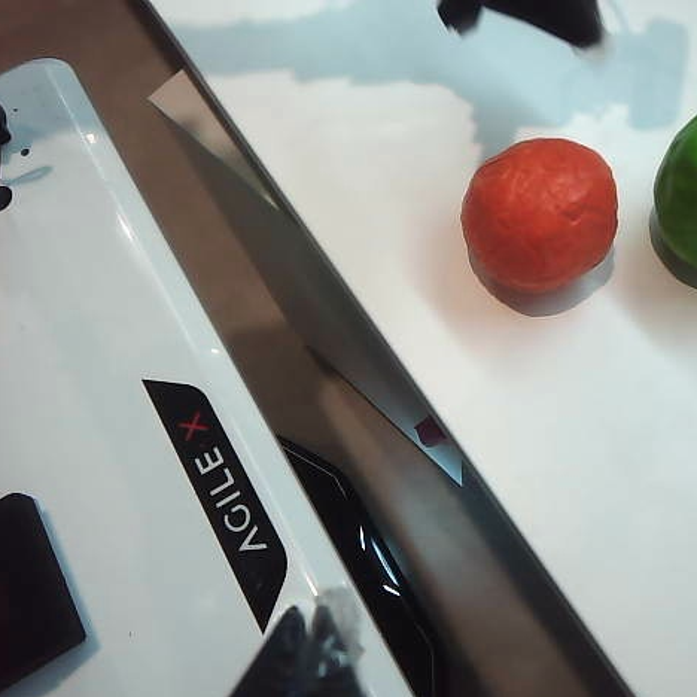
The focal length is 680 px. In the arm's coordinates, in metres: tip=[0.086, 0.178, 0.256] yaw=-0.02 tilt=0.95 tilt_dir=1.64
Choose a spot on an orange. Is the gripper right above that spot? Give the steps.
Orange: pixel (541, 213)
Where the gripper would land: (450, 641)
Error right in the picture ≈ 0.059 m
Error up in the picture ≈ 0.171 m
Picture right, in the arm's axes = (cos(yaw), sin(yaw)) = (cos(-0.02), sin(-0.02)) = (1.000, -0.020)
Picture up, in the arm's axes = (-sin(yaw), cos(yaw)) = (0.020, 1.000)
Move = error right * picture right + error up * picture up = 0.059 * (1.000, -0.020) + 0.171 * (0.020, 1.000) = (0.062, 0.170) m
Goal = tip + move = (0.086, 0.178) + (0.062, 0.170) = (0.148, 0.348) m
Distance to move = sqrt(0.062^2 + 0.170^2) = 0.181 m
Lined up (within 0.02 m)? 0.181 >= 0.02, so no
